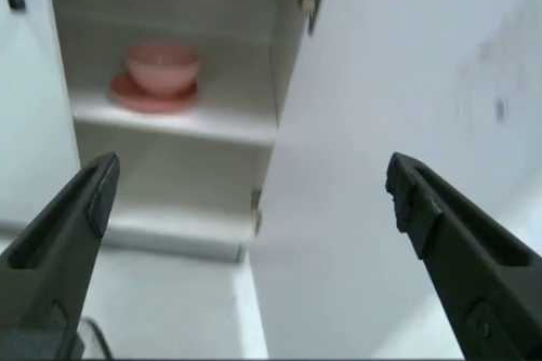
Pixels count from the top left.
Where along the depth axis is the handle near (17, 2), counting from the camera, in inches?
18.7 inches
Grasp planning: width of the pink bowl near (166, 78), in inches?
4.9 inches
